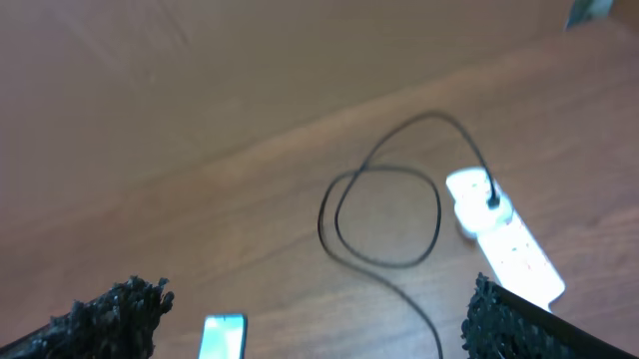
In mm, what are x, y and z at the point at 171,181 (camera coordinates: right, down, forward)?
(-336, 9, 747)

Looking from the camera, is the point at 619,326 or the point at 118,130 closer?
the point at 619,326

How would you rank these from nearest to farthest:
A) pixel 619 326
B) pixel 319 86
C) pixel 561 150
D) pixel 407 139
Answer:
pixel 619 326, pixel 561 150, pixel 407 139, pixel 319 86

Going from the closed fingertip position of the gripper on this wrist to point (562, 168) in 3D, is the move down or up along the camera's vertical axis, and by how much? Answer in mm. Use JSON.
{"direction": "up", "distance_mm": 50}

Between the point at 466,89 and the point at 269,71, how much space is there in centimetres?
37.8

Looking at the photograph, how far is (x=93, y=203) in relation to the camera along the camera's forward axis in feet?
2.617

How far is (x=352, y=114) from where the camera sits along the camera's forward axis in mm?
679

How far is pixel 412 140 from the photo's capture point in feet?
1.952

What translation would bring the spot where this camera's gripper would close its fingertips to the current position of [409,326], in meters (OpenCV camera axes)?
(0.126, 0.166, 0.340)

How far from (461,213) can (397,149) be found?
193 millimetres

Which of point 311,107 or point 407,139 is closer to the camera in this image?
point 407,139

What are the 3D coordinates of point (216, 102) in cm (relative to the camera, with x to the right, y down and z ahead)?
(-19.8, -14.9, 63.6)

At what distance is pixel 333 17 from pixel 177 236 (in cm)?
50.9

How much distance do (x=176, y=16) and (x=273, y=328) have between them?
1.659 ft

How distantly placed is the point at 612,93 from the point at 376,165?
15.48 inches

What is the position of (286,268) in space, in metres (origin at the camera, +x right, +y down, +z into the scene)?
(-0.051, 0.151, 0.538)

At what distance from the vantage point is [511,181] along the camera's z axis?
1.623 feet

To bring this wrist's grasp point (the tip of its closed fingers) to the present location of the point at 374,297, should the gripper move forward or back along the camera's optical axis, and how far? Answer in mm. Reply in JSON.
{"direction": "forward", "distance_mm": 374}

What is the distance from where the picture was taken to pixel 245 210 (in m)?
0.632

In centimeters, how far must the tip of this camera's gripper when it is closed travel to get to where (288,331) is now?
43.5

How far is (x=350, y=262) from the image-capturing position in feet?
1.668

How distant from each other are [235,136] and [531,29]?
0.628 m

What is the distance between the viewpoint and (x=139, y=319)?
0.276 feet

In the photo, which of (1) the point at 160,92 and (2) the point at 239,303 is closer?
(2) the point at 239,303

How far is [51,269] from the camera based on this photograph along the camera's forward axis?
28.24 inches

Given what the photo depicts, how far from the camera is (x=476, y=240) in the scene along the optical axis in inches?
18.29

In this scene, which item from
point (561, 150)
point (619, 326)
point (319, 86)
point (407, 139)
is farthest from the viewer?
point (319, 86)
